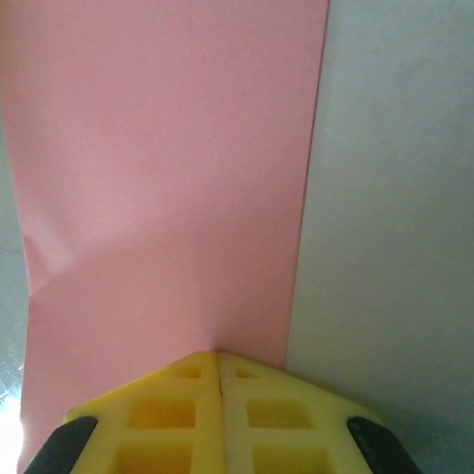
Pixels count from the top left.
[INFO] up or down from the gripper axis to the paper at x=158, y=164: up
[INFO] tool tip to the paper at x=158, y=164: 5 cm
